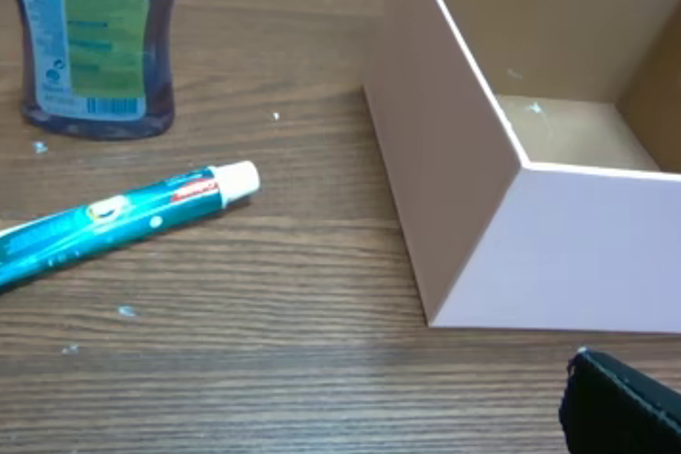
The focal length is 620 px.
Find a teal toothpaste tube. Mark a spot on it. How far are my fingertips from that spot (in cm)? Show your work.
Where the fingertips would meet: at (257, 373), depth ~ 9.5 cm
Teal toothpaste tube: at (35, 248), depth ~ 26.9 cm
Ahead = object depth - fingertip depth = 26.9 - 9.5 = 17.4 cm
Right of the fingertips ~ -9.8 cm
Down from the fingertips ~ 0.7 cm
Total distance = sqrt(ahead**2 + right**2 + down**2) = sqrt(17.4**2 + (-9.8)**2 + 0.7**2) = 20.0 cm
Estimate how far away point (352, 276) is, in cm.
29.7
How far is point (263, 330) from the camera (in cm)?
26.9
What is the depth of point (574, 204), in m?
0.223
